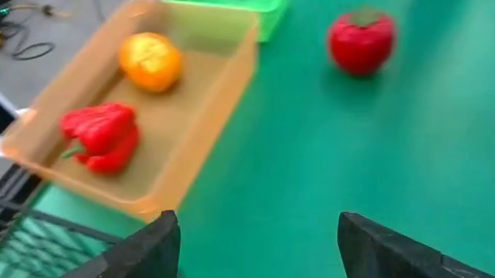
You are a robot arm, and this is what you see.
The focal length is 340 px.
The physical width of the red tomato @ (361,40) comes out to 67 mm.
The range from the camera to the red tomato @ (361,40) is 335 mm.
